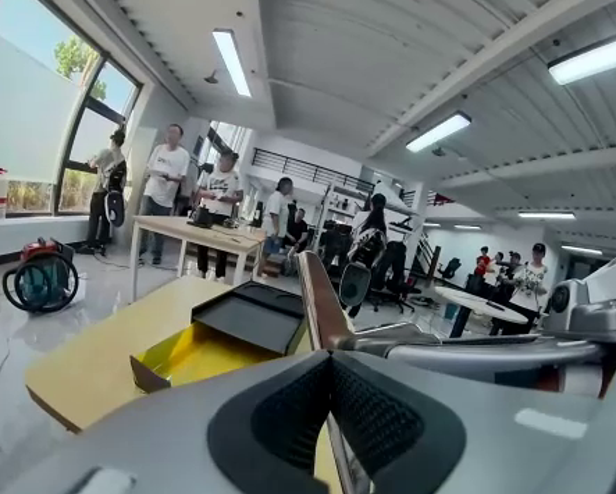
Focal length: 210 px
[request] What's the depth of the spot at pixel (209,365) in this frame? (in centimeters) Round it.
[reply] 84 centimeters
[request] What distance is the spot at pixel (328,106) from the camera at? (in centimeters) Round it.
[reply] 741 centimeters
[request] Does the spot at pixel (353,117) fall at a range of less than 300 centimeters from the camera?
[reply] no
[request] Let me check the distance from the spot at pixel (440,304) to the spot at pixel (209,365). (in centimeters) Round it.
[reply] 1316 centimeters
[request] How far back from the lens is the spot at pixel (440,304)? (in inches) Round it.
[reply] 421 inches
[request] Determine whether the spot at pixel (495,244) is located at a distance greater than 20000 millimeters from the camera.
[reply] no
